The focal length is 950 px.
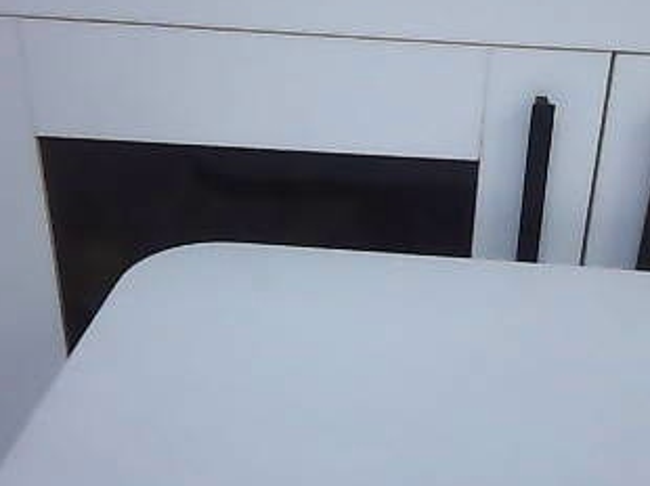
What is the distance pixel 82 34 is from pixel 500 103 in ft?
0.78

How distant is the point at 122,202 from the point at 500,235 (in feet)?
0.76

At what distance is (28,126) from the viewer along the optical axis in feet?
1.89

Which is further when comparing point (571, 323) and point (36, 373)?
point (36, 373)

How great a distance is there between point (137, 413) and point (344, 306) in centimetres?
12.3

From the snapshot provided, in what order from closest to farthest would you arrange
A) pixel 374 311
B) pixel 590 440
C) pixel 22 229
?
pixel 590 440, pixel 374 311, pixel 22 229

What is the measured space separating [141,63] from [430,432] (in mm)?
273

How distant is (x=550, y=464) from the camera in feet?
1.30

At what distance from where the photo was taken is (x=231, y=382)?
448 millimetres

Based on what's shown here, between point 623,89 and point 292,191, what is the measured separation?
0.21m

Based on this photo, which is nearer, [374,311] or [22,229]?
[374,311]

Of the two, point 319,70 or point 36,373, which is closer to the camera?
point 319,70

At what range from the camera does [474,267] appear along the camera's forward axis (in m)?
0.54

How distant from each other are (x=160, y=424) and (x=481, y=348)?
15.6 cm

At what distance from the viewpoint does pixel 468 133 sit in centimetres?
55.1

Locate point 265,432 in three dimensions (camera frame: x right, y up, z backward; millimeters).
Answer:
(-25, -81, -417)

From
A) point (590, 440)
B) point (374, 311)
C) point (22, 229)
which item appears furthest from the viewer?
point (22, 229)

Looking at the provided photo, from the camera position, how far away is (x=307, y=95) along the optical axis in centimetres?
55.0

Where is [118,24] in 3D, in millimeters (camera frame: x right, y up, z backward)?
(-113, 121, -541)

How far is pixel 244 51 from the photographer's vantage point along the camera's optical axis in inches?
21.28

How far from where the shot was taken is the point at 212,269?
0.54m

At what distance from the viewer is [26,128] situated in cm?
57.5

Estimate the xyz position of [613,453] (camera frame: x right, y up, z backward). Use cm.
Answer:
(12.4, -9.1, -40.2)
